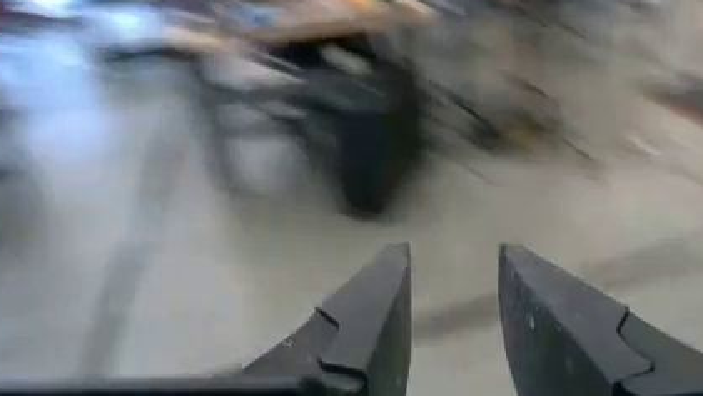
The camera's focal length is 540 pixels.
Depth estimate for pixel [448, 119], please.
about 133.1 in

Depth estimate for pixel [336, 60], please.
about 109.4 in

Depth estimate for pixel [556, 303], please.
about 3.0 in

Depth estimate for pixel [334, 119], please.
about 92.5 in

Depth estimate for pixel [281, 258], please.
about 94.5 in

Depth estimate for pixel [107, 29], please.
about 142.9 in

